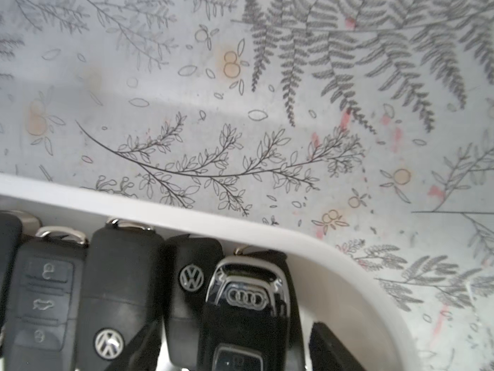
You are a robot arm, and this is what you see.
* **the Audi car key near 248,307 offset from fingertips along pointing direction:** 10mm
